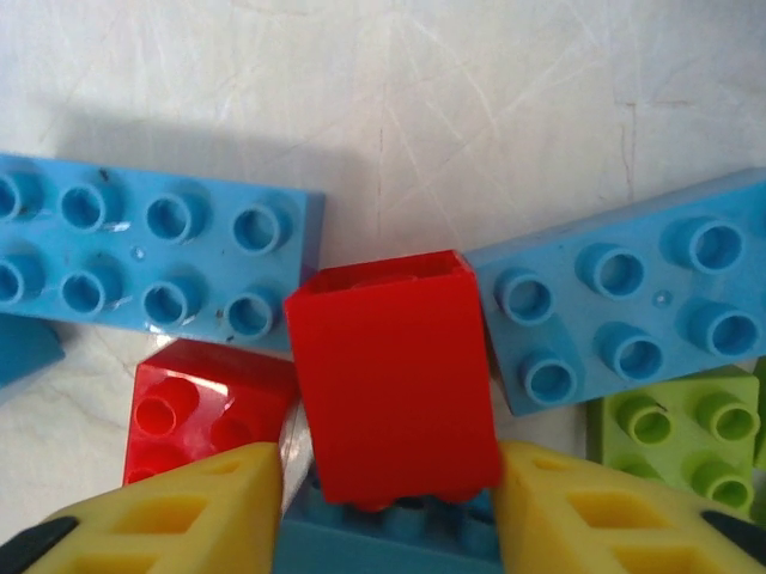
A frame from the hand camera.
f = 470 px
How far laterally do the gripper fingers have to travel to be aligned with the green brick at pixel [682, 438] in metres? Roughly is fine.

right 0.06

